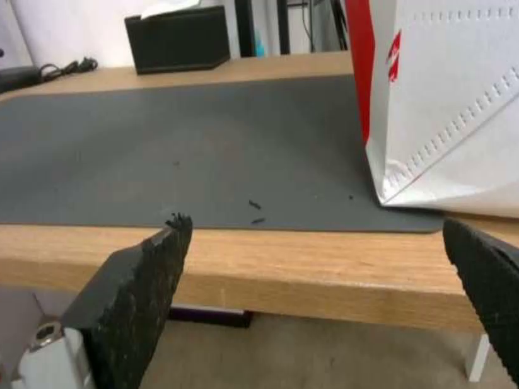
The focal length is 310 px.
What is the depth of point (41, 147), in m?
0.422
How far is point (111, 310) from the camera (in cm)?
7.8
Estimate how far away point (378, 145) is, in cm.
23.9
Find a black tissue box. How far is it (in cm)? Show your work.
Pixel: (188, 40)
Opposite edges: (130, 47), (227, 35)
Span in pixels = sqrt((227 - 130)^2 + (47 - 35)^2) = 98 px
Real span: about 22.9 cm
Depth = focal length * real span / span in pixels = 310 * 22.9 / 98 = 72.4 cm
